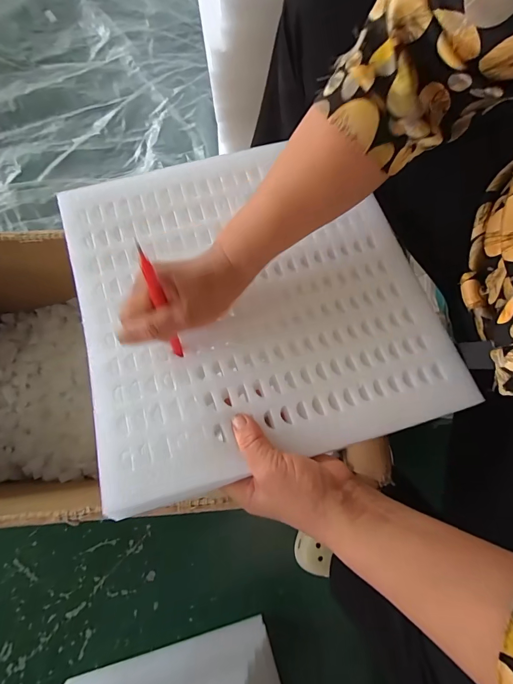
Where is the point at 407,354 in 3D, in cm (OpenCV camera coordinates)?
(14.3, 1.2, 34.4)

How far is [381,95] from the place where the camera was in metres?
0.258

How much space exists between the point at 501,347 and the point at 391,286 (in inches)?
5.43

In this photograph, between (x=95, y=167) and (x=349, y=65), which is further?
(x=95, y=167)

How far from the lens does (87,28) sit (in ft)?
2.959

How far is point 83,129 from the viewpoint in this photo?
0.845 metres

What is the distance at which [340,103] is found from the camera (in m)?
0.270

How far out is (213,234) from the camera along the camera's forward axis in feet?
1.283

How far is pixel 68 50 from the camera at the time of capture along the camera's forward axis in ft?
2.914

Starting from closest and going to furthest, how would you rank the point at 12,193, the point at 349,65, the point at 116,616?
the point at 349,65
the point at 116,616
the point at 12,193

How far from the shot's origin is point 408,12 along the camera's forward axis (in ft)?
0.752

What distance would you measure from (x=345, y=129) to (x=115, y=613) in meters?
0.775

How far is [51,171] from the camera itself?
802 millimetres

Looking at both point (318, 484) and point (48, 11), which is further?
point (48, 11)

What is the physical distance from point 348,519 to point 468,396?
0.542 feet

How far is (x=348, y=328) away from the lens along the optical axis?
357mm

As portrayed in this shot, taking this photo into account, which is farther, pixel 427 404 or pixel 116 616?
pixel 116 616

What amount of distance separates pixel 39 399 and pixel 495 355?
60.5 centimetres

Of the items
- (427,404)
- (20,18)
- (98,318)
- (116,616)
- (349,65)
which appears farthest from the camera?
(20,18)

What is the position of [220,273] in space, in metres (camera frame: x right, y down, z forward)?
(-0.030, -0.056, 0.300)

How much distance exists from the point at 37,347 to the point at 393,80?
0.610 meters

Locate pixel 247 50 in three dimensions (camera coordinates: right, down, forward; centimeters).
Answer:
(-1.2, -41.0, 51.2)

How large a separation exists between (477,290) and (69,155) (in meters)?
0.872
